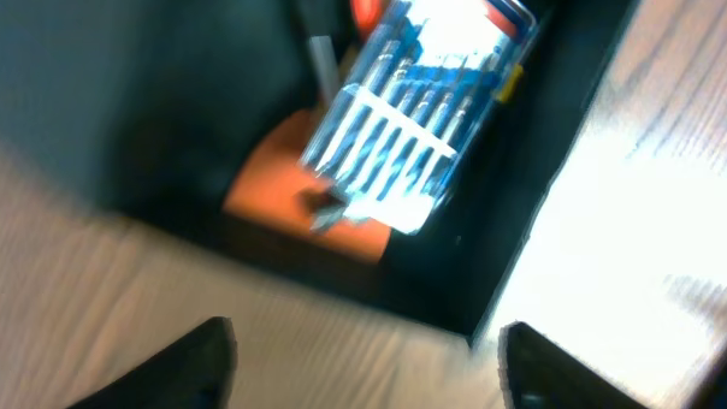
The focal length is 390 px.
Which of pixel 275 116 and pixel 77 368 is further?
pixel 77 368

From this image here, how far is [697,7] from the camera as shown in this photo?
0.220m

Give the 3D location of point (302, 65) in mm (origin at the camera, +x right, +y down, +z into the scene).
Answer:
(-36, -83, 233)

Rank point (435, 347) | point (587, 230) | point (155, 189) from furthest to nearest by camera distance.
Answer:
1. point (435, 347)
2. point (587, 230)
3. point (155, 189)

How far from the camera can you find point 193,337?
0.080 meters

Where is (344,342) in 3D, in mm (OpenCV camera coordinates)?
(-13, 95, 270)

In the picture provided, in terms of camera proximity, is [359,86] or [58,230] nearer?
[359,86]

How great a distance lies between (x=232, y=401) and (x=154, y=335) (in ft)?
0.239

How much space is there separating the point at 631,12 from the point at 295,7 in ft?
0.555

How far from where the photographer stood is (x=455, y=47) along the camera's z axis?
204 mm

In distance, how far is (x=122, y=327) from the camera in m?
0.274

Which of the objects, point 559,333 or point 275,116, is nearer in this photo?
point 275,116

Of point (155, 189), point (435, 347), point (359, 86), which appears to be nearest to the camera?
point (359, 86)

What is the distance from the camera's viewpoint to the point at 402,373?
0.895 ft

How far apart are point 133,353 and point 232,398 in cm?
7.8

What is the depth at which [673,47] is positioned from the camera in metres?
0.225

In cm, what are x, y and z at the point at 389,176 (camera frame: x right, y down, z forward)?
(1.4, -1.5, 20.9)

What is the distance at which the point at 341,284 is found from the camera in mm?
200

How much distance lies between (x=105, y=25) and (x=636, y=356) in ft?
1.326

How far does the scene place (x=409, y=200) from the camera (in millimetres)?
216

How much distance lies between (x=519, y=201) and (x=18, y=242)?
31.8cm

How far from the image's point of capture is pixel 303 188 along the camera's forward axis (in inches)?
9.19

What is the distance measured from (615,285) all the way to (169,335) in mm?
306
